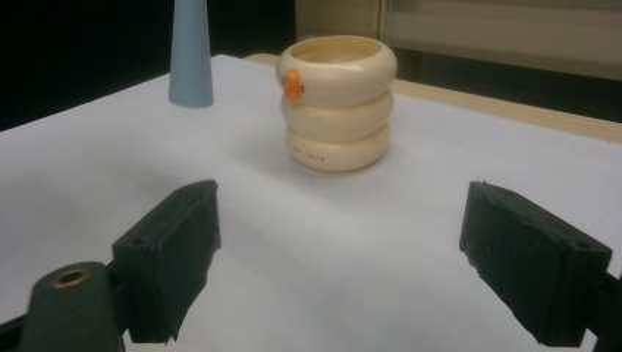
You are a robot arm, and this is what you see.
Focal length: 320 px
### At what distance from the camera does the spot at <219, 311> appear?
194 mm.

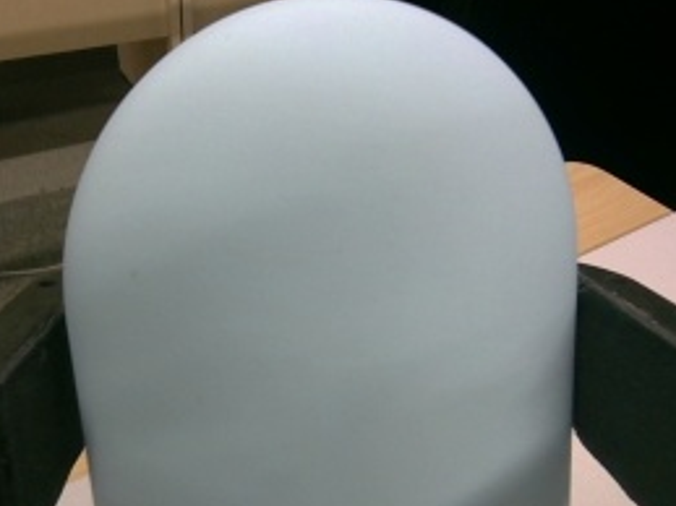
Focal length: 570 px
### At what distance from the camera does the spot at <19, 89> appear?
1787 mm.

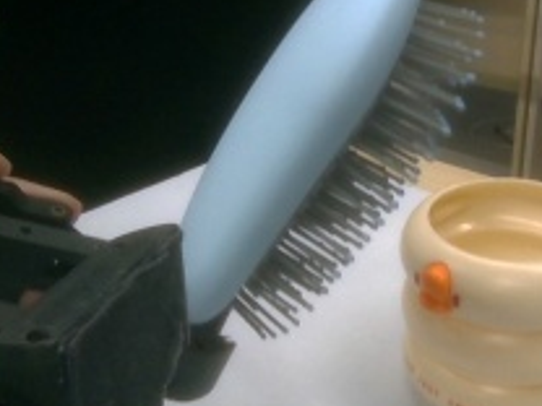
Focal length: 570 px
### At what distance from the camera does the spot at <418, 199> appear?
487 mm.

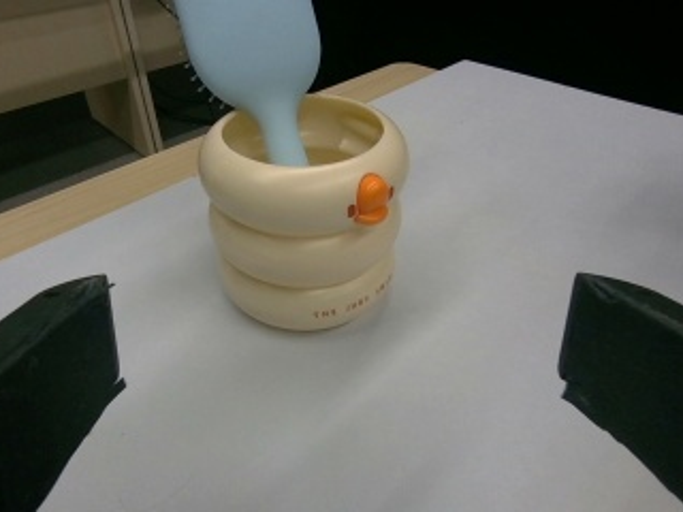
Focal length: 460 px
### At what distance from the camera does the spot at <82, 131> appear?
1930 mm.

